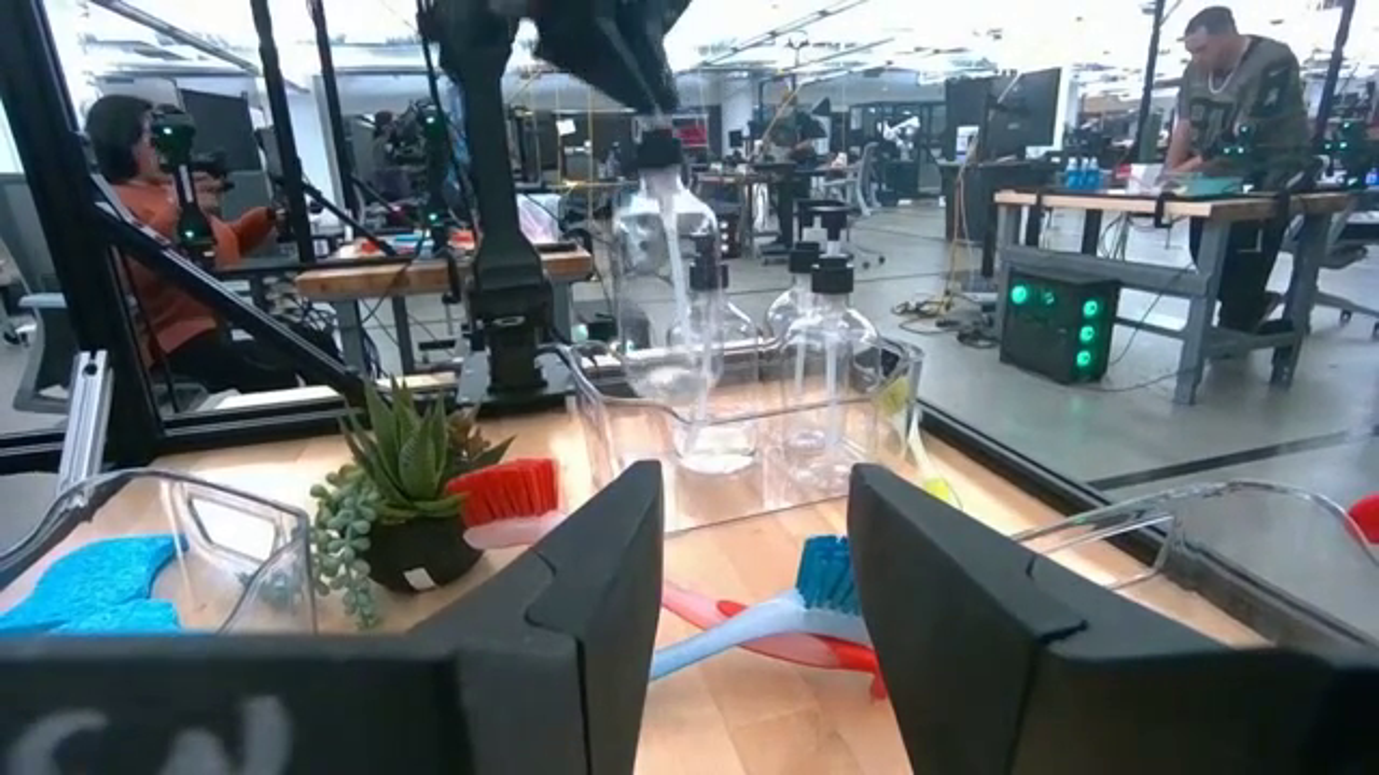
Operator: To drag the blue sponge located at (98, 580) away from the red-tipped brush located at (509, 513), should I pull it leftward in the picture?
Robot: Yes.
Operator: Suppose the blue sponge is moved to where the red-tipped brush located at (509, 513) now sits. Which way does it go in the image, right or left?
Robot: Right.
